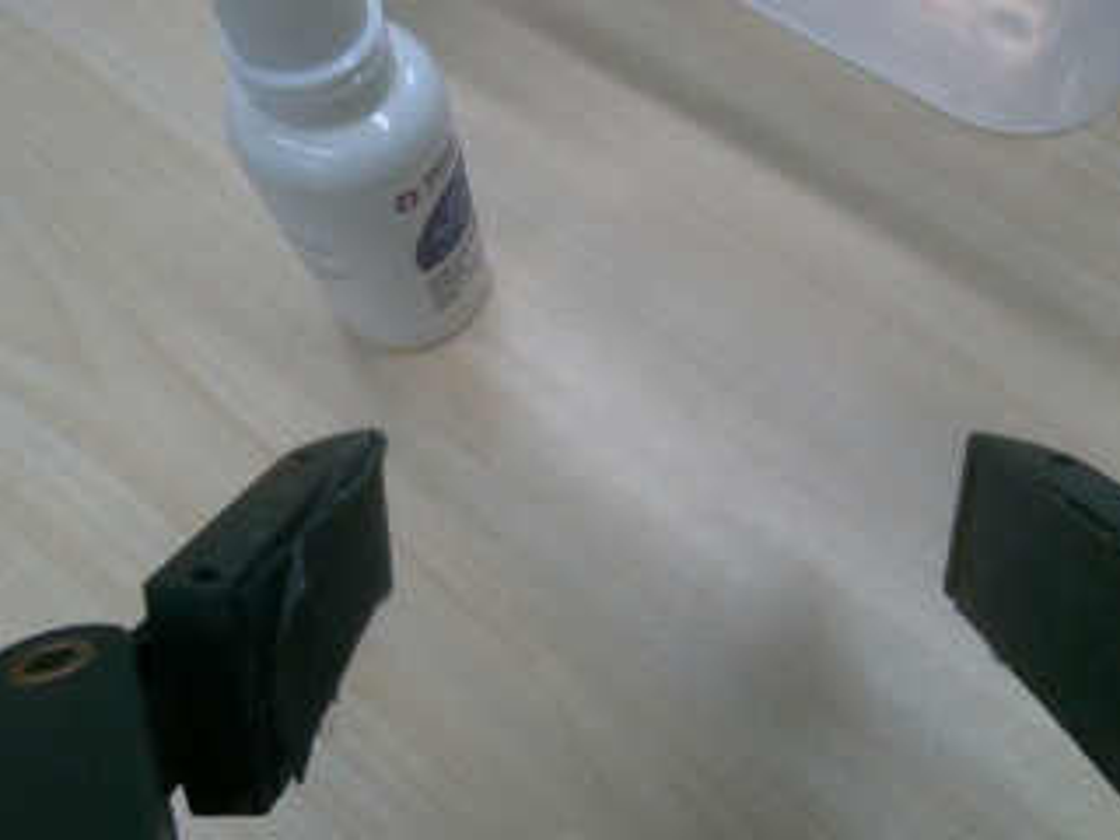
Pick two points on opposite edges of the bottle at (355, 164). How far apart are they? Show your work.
Real size: about 2.9 cm
Edges: (254, 188), (455, 141)
Apparent size = sqrt((455 - 254)^2 + (188 - 141)^2) = 206 px
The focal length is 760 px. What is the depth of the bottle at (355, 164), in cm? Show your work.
Distance from the camera = focal length * real size / apparent size = 760 * 2.9 / 206 = 10.7 cm
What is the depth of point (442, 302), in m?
0.133
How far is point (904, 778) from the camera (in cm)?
11.9
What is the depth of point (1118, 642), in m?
0.069
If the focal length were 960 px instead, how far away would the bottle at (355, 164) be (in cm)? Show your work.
Distance from the camera = focal length * real size / apparent size = 960 * 2.9 / 206 = 13.5 cm
